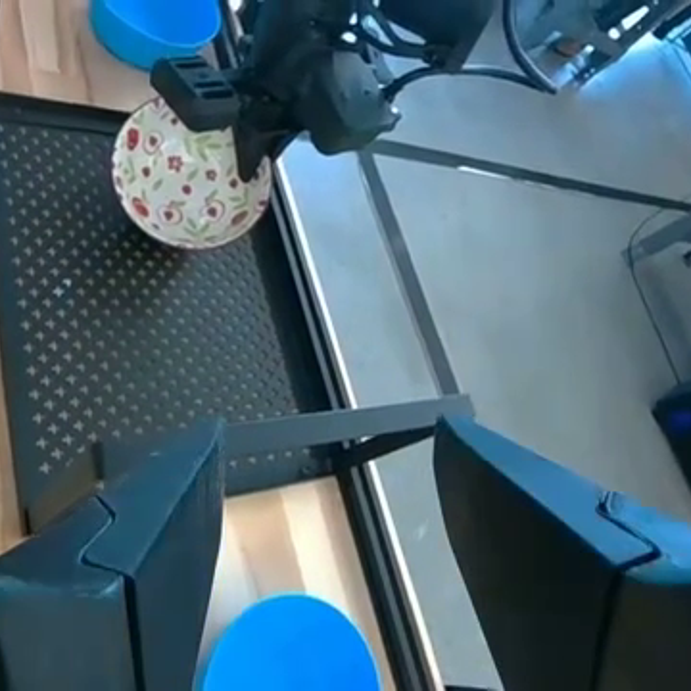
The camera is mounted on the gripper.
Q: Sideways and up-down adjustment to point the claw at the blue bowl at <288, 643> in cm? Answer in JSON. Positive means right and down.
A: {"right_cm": -0.9, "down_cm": 25.6}
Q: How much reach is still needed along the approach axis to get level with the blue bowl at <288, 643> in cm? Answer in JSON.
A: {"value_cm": 20.2}
